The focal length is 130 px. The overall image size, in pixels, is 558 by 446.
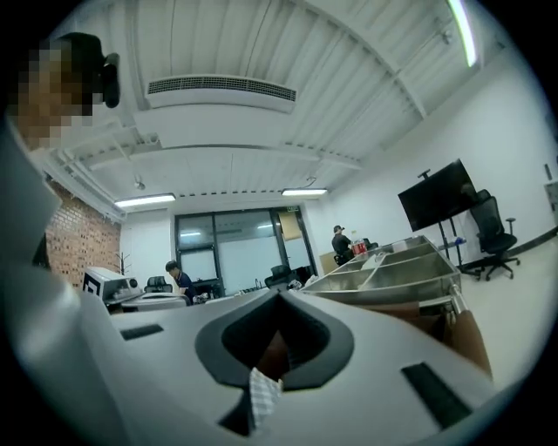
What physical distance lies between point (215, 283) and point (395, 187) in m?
4.552

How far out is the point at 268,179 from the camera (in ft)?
9.797

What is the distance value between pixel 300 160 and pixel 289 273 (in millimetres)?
2154

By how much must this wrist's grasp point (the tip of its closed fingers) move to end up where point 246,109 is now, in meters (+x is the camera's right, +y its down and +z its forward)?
(-0.311, -1.185, 0.958)

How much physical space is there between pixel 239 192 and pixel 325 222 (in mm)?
2673

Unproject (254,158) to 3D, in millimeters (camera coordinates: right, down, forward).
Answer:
(-432, -1142, 2235)

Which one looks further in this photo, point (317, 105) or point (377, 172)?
point (377, 172)

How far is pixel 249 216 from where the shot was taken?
12.024ft

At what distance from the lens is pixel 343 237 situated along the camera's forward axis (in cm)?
275.9

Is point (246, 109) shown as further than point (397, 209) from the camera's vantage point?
No

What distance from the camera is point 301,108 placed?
144.9 cm

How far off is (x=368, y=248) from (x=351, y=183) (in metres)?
2.087

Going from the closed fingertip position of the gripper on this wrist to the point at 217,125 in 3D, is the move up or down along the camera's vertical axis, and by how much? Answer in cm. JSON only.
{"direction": "up", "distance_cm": 108.2}

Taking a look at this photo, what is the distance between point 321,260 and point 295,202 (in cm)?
186.2

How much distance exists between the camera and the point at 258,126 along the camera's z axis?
4.289ft

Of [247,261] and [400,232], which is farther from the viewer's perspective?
[247,261]

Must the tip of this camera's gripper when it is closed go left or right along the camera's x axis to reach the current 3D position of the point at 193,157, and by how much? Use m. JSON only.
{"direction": "left", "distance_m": 1.352}

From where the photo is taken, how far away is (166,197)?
1.858 metres

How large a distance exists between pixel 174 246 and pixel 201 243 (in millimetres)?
660

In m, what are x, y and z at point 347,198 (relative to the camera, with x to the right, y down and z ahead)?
(1.942, -0.659, 3.396)

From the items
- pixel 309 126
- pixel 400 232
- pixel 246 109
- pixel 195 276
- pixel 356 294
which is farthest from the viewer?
pixel 195 276

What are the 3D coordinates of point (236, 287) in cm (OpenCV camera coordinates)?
(-99.9, 158.7, 291.8)

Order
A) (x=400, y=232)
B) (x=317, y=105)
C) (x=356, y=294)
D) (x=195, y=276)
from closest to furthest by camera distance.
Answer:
1. (x=356, y=294)
2. (x=317, y=105)
3. (x=400, y=232)
4. (x=195, y=276)

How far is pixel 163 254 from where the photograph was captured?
7.499 feet

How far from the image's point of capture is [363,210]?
3012mm

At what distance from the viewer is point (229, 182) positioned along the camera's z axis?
8.944 ft

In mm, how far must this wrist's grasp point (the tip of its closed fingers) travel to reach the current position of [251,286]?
3377
